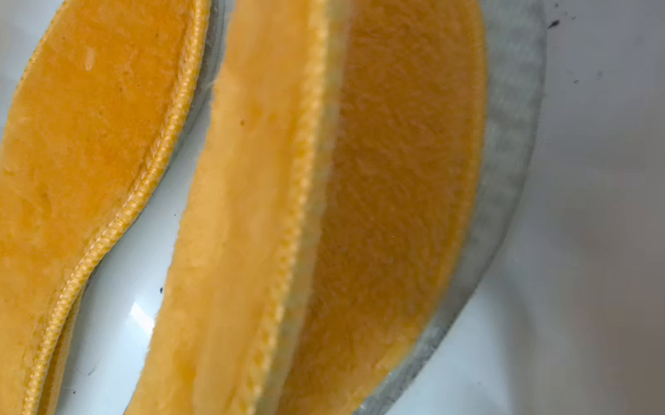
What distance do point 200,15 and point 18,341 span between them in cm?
14.2

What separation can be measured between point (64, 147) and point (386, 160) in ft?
0.391

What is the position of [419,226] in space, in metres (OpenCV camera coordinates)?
(0.020, 0.004, 0.114)

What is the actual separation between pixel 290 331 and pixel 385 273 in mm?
48

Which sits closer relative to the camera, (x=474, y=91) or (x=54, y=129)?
(x=474, y=91)

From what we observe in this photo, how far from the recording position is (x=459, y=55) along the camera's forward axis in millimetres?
112

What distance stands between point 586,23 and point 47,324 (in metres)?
0.200

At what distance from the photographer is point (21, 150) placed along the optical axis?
142 mm

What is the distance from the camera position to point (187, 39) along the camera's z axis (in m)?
0.131

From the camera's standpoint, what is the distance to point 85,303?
0.559ft

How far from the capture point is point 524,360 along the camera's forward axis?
14.5 centimetres

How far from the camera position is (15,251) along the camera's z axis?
0.144 meters

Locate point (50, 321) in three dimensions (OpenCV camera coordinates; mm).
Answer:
(-113, 43, 145)

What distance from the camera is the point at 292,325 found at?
71 millimetres

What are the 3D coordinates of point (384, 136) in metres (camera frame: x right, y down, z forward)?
(0.011, -0.017, 0.110)

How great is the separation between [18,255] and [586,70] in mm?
199

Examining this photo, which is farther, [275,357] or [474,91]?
[474,91]

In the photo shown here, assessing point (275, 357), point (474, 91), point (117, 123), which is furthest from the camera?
point (117, 123)

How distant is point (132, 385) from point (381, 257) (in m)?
0.132

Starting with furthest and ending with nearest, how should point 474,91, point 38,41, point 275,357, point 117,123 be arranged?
point 38,41 > point 117,123 > point 474,91 > point 275,357

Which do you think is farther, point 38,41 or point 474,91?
point 38,41

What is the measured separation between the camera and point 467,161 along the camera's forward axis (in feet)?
0.372

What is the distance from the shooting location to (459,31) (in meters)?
0.112
